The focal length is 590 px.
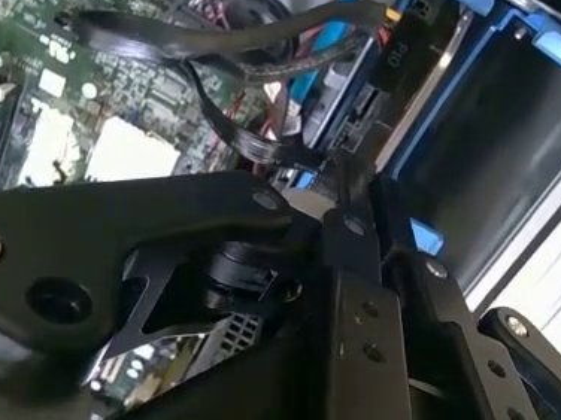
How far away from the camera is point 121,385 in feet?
1.37

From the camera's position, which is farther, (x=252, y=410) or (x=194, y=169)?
(x=194, y=169)

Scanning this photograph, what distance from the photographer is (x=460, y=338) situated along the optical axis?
0.10 meters

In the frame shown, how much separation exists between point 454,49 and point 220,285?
109 millimetres

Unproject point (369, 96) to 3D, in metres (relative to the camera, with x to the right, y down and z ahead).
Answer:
(0.028, -0.035, 0.181)

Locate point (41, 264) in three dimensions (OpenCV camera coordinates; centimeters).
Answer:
(-3.0, 0.7, 7.7)

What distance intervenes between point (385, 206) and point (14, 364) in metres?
0.09

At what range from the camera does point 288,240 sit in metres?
0.11

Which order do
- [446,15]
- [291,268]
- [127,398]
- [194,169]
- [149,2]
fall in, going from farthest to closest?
[127,398] > [194,169] > [149,2] > [446,15] > [291,268]

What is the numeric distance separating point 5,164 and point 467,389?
0.35m

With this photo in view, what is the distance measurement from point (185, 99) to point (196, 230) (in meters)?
0.25

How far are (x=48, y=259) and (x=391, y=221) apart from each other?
8.2 cm

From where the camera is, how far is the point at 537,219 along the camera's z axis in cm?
16.9

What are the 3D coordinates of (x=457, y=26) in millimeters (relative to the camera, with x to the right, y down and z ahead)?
(52, -54, 168)

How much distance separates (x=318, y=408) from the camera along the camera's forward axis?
0.239 feet

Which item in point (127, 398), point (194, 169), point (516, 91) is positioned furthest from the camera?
point (127, 398)

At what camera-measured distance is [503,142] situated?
9.29 inches

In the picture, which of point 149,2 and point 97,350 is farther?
point 149,2

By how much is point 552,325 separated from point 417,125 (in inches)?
8.81

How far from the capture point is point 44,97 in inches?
13.90

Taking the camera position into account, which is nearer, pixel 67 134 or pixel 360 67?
pixel 360 67

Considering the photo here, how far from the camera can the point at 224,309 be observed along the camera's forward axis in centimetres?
10.9

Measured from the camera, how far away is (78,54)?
1.110 feet
